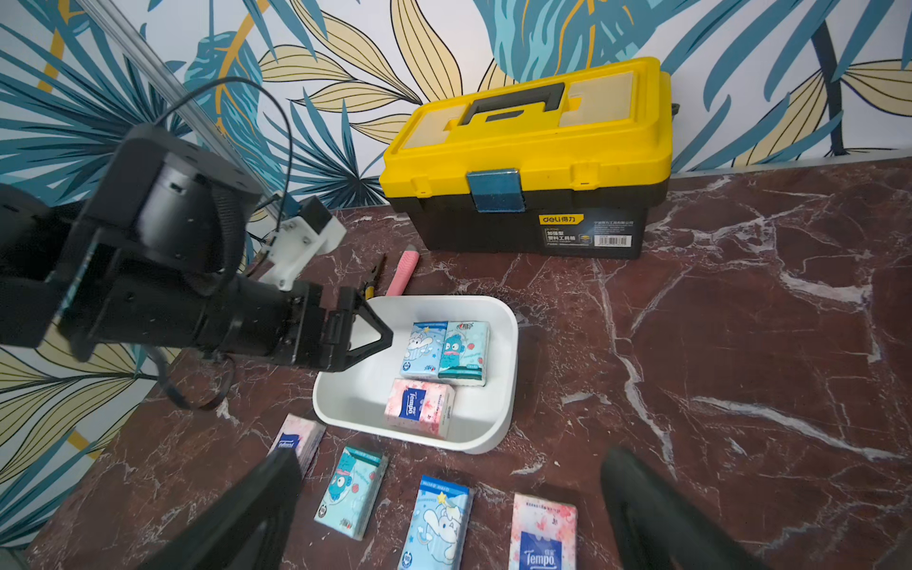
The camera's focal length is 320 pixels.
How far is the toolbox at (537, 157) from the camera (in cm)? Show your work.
Actual size ≈ 33.3 cm
Edge pixels: (384, 157), (671, 157)
Size in the image = 671 − 384 = 287 px
Depth = focal length × actual size ÷ size in the image = 320 × 33.3 ÷ 287 = 37.1 cm
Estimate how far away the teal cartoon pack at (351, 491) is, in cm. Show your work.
Actual size ≈ 5.3 cm
Edge pixels: (329, 483), (374, 499)
Size in the image = √((374 − 329)² + (499 − 483)²) = 48 px
Depth = focal length × actual size ÷ size in the image = 320 × 5.3 ÷ 48 = 35.3 cm
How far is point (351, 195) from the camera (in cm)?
77.6
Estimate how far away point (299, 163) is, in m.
0.749
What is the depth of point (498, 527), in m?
0.306
